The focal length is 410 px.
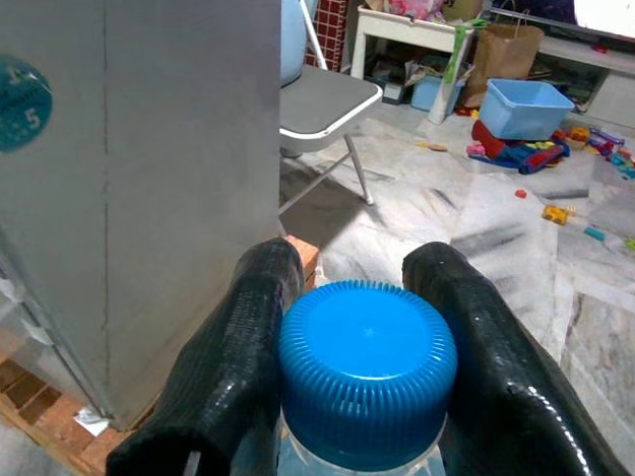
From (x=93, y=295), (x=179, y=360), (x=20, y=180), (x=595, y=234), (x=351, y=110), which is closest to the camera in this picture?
(x=179, y=360)

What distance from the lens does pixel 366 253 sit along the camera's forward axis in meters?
1.247

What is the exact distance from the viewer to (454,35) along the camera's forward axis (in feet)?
5.466

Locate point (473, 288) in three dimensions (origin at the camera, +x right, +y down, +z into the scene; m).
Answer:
(0.028, 0.009, 0.074)

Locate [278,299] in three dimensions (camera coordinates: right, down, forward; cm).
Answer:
(-0.7, 1.1, 7.3)

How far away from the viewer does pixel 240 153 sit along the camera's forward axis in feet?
2.091

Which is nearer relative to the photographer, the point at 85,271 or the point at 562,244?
the point at 85,271

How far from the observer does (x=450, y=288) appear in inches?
2.99

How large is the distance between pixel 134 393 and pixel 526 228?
4.257ft

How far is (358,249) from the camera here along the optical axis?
1.254 metres

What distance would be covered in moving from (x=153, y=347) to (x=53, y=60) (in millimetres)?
417

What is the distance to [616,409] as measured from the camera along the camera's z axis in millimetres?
959

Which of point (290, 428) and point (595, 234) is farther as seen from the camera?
point (595, 234)

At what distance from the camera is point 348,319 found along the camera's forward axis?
7.0 centimetres

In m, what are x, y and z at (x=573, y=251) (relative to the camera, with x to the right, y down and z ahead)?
(0.842, 0.044, 1.346)

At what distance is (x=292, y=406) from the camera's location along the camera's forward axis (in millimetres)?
64

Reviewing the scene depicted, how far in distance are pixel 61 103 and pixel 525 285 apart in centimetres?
123.1

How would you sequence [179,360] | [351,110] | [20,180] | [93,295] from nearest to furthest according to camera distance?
[179,360] → [20,180] → [93,295] → [351,110]

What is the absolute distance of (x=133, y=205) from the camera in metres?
0.463

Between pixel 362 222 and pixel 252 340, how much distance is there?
1296 mm

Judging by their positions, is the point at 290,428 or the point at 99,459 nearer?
the point at 290,428

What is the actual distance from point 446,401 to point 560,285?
53.76 inches

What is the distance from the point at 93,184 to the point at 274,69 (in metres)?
0.363
